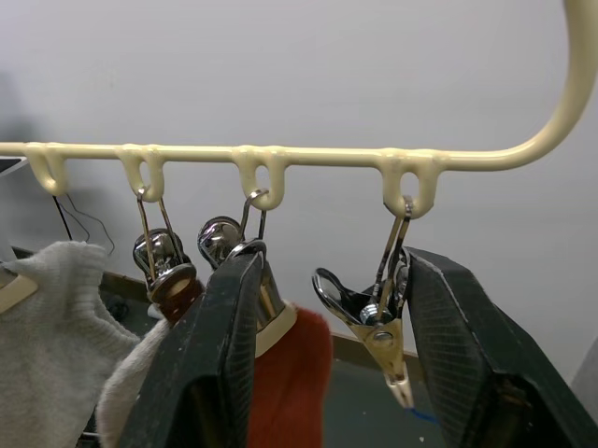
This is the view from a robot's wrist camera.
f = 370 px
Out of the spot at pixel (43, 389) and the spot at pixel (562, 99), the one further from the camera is the spot at pixel (43, 389).
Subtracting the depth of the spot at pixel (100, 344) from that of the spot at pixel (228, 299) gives -8.2 centimeters.
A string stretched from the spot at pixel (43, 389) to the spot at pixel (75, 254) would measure 5.4 centimeters.
